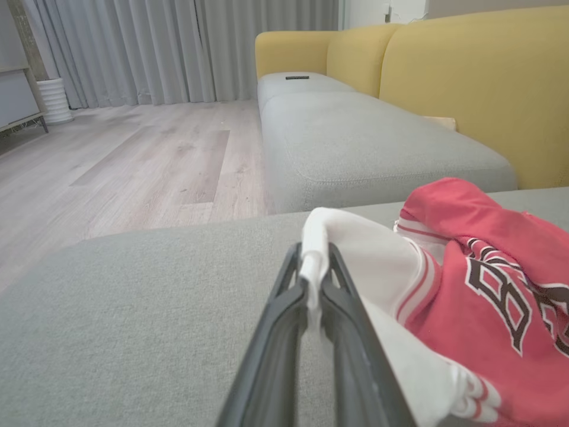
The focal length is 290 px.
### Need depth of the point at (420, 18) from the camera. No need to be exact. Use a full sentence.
From the viewpoint of this photo, the point at (420, 18) is 1.62 metres away.

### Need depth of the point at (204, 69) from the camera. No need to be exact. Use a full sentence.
From the viewpoint of this photo, the point at (204, 69) is 3.37 metres away.

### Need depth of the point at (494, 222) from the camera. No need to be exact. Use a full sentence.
From the viewpoint of this photo, the point at (494, 222) is 0.21 metres away.

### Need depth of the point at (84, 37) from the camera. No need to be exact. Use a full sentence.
From the viewpoint of this photo, the point at (84, 37) is 3.14 metres away.

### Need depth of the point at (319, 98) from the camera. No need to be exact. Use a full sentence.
From the viewpoint of this photo, the point at (319, 98) is 1.24 metres away.

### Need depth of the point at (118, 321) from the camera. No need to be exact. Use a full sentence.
From the viewpoint of this photo, the point at (118, 321) is 0.26 metres away.

